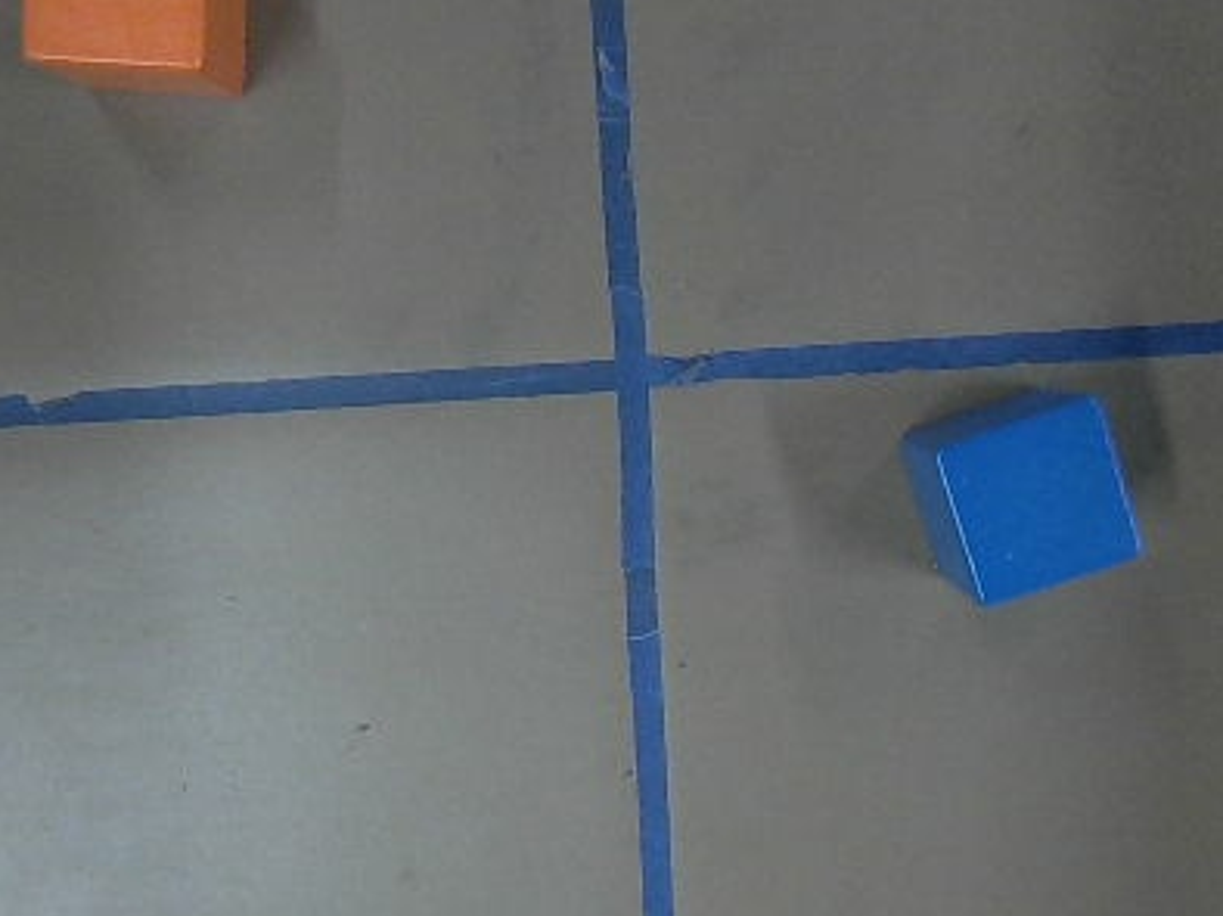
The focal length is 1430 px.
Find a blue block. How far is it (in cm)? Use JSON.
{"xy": [1019, 492], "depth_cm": 40.9}
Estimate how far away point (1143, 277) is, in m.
0.449
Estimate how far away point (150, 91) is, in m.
0.438
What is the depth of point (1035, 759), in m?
0.475
